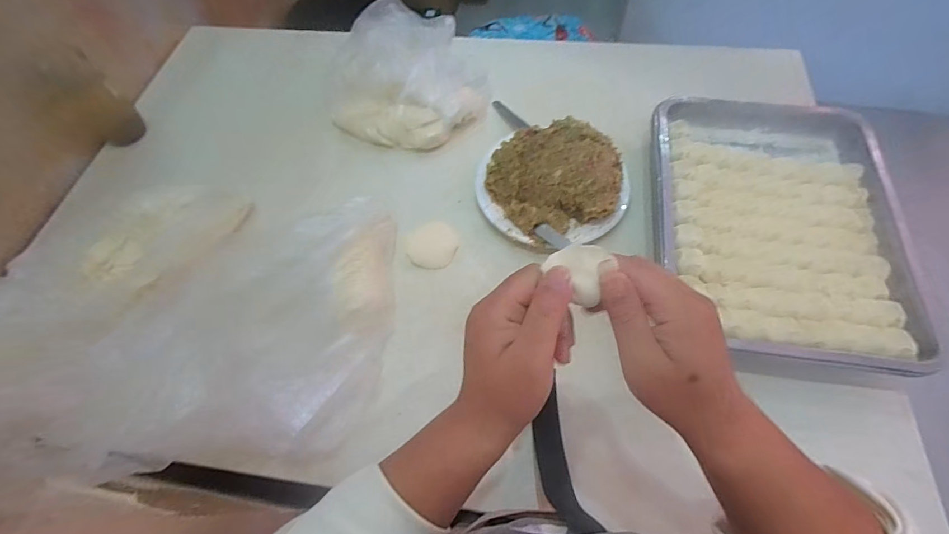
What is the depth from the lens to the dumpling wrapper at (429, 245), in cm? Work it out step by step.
Opposite edges: (404, 244), (460, 244)
Actual size across the view ≈ 8.1 cm
Apparent size = 460 - 404 = 56 px
Focal length ≈ 420 px
Depth = focal length · actual size / apparent size = 420 · 8.1 / 56 = 60.8 cm
